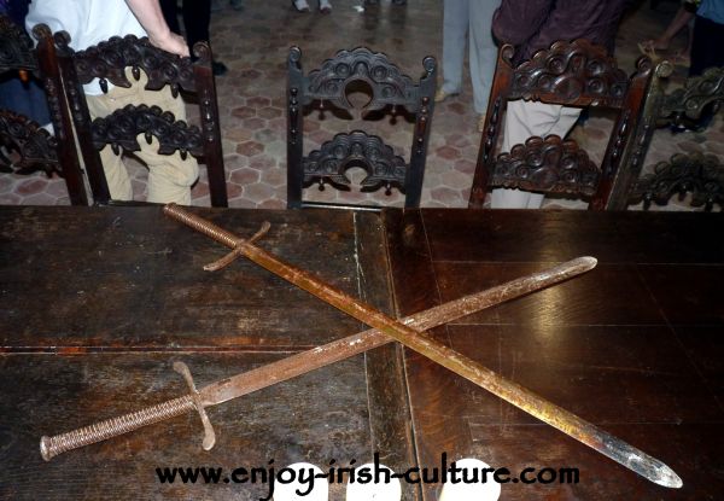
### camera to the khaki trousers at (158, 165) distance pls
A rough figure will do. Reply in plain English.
Measured from the camera, the khaki trousers at (158, 165) is 10 ft away.

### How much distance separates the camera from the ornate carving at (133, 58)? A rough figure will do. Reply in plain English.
The ornate carving at (133, 58) lies at roughly 7 ft from the camera.

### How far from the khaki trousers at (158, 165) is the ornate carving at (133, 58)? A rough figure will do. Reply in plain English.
From the ornate carving at (133, 58) to the khaki trousers at (158, 165) it is 3 ft.

